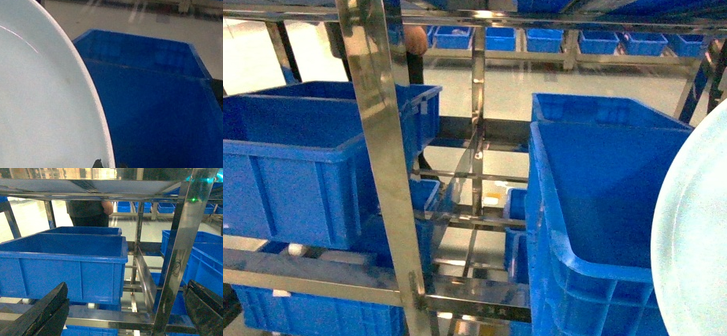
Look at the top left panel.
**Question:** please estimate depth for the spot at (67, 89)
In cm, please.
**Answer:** 11.2

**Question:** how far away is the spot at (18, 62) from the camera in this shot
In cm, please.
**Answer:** 12.3

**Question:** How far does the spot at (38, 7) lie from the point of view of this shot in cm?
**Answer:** 10.6

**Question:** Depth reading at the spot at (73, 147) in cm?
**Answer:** 10.9

